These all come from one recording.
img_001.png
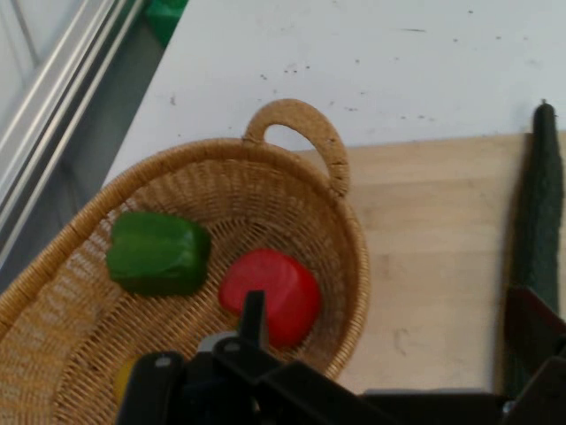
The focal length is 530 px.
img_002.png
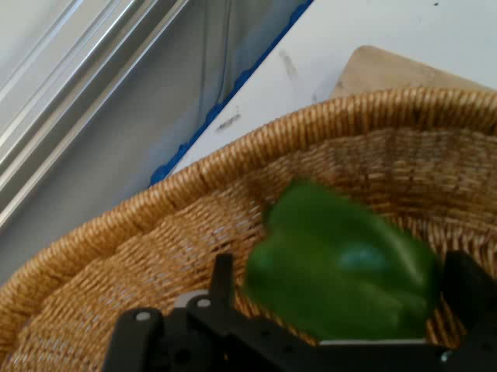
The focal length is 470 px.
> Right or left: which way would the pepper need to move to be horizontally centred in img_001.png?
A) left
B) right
B
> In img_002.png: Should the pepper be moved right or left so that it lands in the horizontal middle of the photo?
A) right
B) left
B
